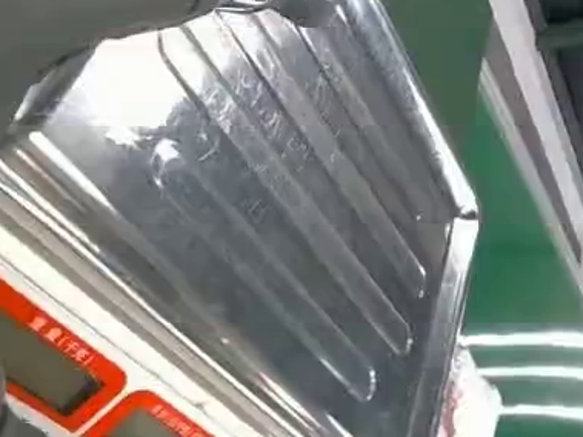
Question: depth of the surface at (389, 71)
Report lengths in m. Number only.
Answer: 0.368

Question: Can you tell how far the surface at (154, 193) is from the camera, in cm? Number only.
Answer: 22.1

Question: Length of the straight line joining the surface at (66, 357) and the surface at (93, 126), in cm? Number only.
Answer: 7.0

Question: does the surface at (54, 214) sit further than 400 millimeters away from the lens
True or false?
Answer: false

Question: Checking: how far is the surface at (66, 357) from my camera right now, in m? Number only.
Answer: 0.206

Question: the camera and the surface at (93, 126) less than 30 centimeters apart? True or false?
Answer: true

